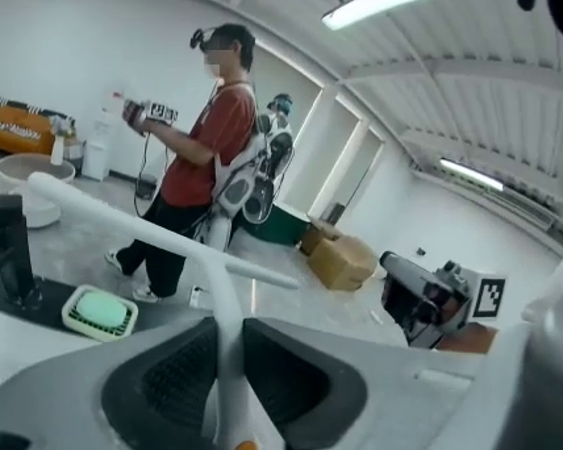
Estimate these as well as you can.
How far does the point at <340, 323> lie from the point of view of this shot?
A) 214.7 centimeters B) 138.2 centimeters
A
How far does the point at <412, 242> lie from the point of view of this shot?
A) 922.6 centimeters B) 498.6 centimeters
B
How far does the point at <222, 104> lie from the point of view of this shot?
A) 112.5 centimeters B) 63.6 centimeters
B
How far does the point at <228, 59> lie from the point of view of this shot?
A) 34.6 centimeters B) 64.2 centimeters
B
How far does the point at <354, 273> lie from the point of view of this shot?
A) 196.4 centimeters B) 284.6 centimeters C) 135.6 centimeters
B
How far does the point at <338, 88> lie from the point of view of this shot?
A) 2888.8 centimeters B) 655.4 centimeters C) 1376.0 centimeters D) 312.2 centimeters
D
